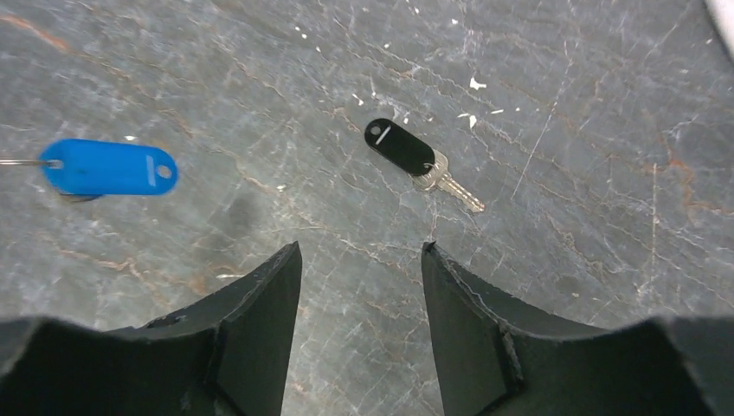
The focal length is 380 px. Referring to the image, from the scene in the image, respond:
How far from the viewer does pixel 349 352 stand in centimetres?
22.0

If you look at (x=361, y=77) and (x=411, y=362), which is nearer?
(x=411, y=362)

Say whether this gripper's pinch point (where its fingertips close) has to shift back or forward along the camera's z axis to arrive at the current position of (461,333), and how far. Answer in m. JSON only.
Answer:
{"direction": "back", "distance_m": 0.061}

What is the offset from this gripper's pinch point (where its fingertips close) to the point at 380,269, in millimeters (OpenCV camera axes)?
(11, 19, 76)

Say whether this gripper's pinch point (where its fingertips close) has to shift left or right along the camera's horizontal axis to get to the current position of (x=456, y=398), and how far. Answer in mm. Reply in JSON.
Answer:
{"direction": "right", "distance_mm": 25}

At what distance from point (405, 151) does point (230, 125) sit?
11.4cm

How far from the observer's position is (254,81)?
0.24 metres

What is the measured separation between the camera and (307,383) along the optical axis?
0.22 metres

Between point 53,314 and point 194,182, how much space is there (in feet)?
0.38

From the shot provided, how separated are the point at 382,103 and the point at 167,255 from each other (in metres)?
0.17

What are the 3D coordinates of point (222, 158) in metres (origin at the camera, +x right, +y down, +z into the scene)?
(-0.091, -0.033, 0.238)

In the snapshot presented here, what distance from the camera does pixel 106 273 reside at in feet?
0.75

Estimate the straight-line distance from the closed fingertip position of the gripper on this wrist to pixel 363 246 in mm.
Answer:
79

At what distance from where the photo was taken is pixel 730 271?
0.22 m

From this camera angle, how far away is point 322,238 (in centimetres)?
22.9

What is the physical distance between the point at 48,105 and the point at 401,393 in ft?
0.95

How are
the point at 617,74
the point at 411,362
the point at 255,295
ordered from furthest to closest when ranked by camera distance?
1. the point at 617,74
2. the point at 411,362
3. the point at 255,295

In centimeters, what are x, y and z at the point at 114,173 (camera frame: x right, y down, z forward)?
(-9.8, -1.4, 14.6)

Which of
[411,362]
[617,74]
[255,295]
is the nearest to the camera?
[255,295]

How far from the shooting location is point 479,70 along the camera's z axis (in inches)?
9.55

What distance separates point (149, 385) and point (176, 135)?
8.82 inches

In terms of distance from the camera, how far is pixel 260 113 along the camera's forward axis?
241 millimetres

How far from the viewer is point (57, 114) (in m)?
0.24

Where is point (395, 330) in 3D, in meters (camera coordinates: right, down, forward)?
(0.018, 0.072, 0.221)

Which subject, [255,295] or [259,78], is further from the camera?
[259,78]

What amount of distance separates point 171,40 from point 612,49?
0.29m
